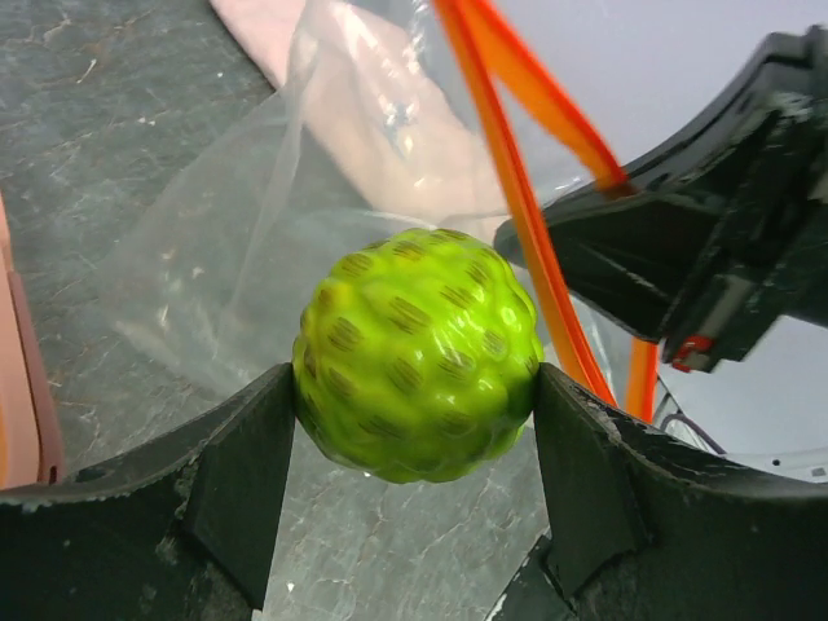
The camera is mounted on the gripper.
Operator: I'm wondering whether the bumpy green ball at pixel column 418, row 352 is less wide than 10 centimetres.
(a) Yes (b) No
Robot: (a)
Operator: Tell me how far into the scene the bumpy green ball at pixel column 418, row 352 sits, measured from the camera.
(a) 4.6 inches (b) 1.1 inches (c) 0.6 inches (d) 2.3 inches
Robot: (a)
